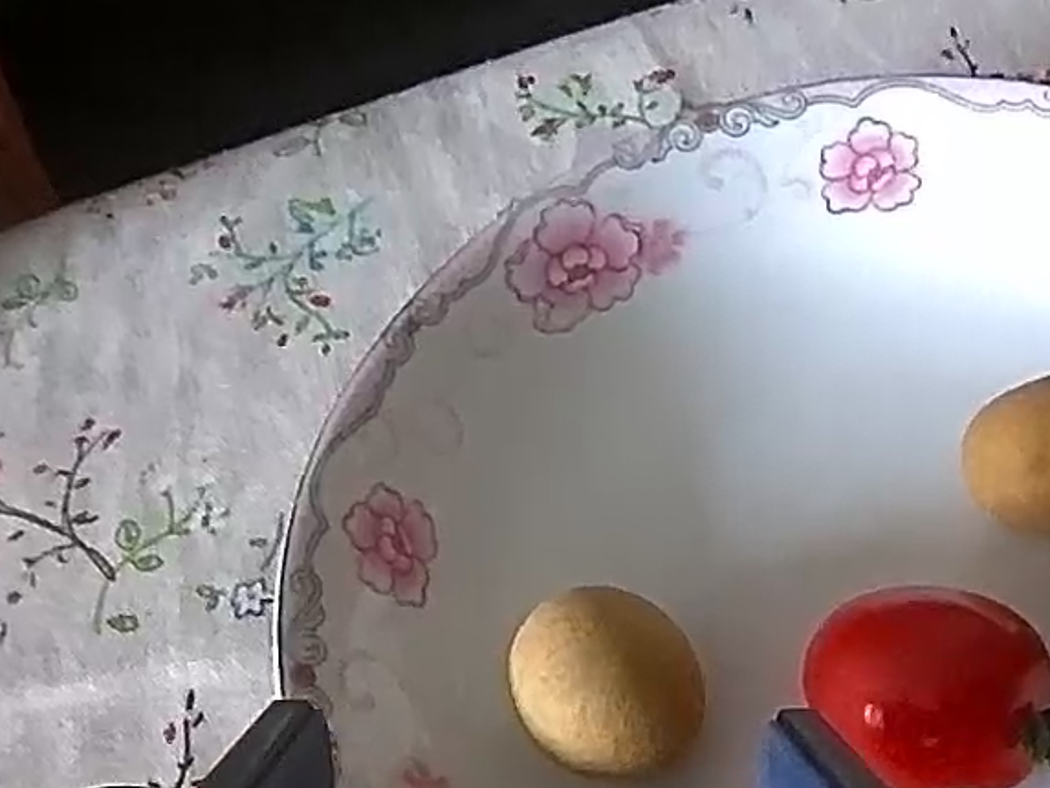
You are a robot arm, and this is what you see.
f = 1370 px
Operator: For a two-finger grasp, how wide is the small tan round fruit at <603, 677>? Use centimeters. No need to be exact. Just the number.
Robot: 3
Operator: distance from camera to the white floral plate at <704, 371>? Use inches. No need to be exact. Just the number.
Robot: 9
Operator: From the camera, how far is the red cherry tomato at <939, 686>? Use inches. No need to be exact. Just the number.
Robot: 7
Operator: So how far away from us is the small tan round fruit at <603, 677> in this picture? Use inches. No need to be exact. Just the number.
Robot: 7
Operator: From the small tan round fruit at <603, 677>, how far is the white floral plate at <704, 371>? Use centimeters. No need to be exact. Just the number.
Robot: 7
